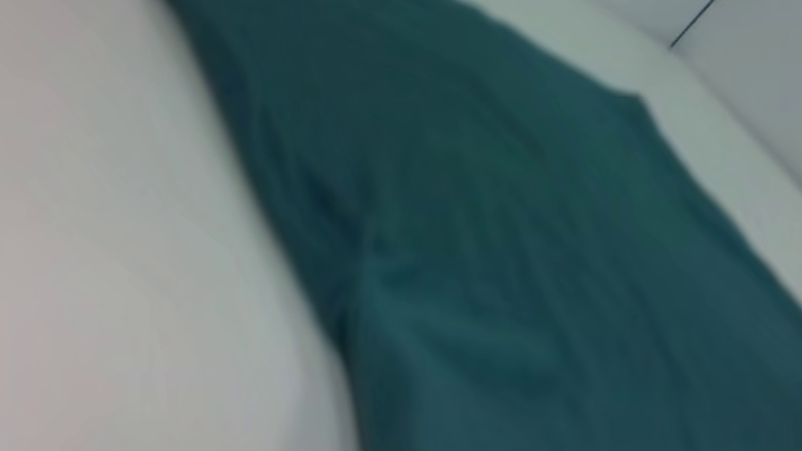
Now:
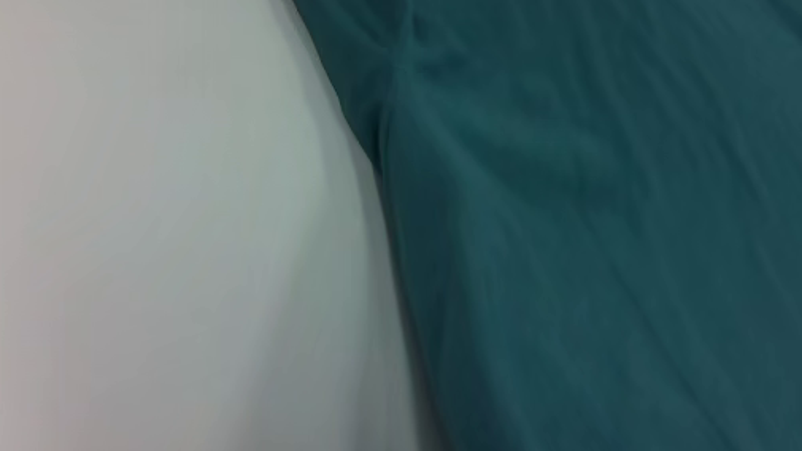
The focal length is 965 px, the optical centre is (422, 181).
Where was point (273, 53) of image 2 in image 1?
[256, 270]
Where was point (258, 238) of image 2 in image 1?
[244, 425]
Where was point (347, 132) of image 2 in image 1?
[318, 335]
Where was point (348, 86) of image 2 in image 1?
[319, 296]
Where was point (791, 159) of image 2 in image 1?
[723, 355]
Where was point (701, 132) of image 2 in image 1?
[636, 332]
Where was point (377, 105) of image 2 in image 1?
[344, 311]
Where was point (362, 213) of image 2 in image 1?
[333, 404]
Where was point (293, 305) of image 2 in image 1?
out of view
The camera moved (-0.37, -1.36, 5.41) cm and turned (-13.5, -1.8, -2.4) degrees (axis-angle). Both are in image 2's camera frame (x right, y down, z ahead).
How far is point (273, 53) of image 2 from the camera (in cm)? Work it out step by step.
Same point in image 1: (256, 270)
Lens distortion: small
With the camera's turn undone = (256, 270) rotated by (13.5, 1.8, 2.4) degrees = (287, 35)
Parallax in y = 35 - 53 = -18 px
Pixels from centre = 35 - 181 = -146 px
Depth = (focal length * move down - pixels from centre * move ahead) / parallax = (965 * (-1.36) - (-146) * 5.41) / (-18) = (-1312.4 - (-789.86)) / (-18) = -522.54 / (-18) = 29.0 cm
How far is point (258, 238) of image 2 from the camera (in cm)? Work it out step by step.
Same point in image 1: (244, 425)
Lens distortion: small
With the camera's turn undone = (244, 425) rotated by (13.5, 1.8, 2.4) degrees = (275, 185)
Parallax in y = 185 - 238 = -53 px
Pixels from centre = 185 - 181 = 4 px
Depth = (focal length * move down - pixels from centre * move ahead) / parallax = (965 * (-1.36) - 4 * 5.41) / (-53) = (-1312.4 - 21.64) / (-53) = -1334.04 / (-53) = 25.2 cm
